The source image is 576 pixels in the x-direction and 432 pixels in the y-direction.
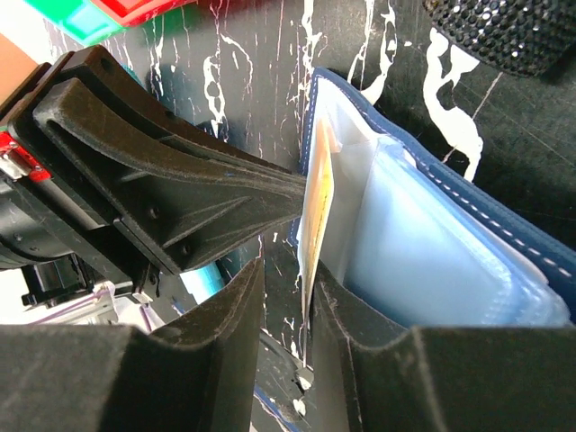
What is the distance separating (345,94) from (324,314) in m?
0.099

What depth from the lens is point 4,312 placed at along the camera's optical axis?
41.0cm

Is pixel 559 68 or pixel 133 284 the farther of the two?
pixel 133 284

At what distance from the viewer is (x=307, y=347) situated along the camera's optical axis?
0.243m

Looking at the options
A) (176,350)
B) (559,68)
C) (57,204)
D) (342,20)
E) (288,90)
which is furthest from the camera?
(288,90)

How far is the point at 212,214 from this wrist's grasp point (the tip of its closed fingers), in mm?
47

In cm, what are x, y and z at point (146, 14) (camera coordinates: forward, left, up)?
(23.0, 9.4, 13.5)

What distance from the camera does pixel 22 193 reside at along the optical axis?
0.123 m

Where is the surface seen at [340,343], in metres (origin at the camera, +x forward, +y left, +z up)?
(0.064, -0.009, -0.022)

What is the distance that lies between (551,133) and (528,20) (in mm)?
44

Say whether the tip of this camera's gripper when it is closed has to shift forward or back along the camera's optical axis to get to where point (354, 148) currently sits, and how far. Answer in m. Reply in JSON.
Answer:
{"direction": "back", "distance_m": 0.025}

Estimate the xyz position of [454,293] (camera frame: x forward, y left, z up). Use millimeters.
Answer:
(100, -47, -21)

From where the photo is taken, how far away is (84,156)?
0.421 ft

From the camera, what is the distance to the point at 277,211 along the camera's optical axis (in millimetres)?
182

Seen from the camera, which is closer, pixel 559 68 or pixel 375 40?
pixel 559 68

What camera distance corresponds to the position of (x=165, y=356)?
0.137 feet

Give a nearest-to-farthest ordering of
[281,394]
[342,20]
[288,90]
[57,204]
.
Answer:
[57,204] → [342,20] → [288,90] → [281,394]

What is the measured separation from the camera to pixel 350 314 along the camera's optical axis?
3.38 inches

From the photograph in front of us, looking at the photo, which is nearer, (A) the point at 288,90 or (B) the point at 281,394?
(A) the point at 288,90

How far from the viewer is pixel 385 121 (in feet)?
0.455

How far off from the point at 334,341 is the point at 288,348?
209 mm

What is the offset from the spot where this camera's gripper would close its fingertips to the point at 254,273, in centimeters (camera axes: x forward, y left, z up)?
(-2.8, 1.0, 0.1)

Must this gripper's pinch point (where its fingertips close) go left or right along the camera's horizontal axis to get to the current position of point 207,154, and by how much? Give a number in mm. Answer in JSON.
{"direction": "left", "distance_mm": 36}

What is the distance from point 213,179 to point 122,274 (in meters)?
0.062

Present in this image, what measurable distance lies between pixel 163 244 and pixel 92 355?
142mm

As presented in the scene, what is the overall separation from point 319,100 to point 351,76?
0.017 metres

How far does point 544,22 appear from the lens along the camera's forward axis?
7.8 cm
